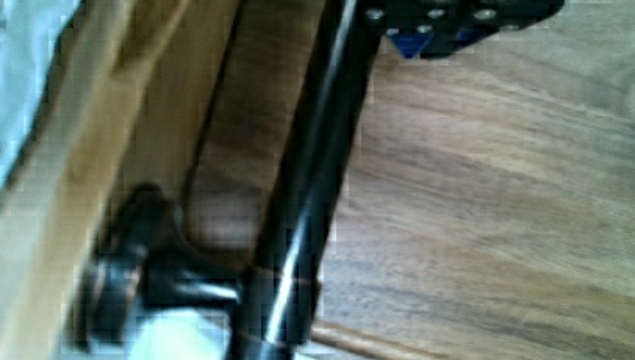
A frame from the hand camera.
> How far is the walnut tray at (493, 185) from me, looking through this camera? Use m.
approx. 0.229 m
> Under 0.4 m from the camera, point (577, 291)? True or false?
true
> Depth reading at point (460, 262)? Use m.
approx. 0.223 m
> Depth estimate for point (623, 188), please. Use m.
approx. 0.237 m
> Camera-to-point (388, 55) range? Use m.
approx. 0.231 m
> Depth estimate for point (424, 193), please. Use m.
approx. 0.225 m
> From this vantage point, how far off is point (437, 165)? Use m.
approx. 0.227 m
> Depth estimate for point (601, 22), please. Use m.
approx. 0.246 m
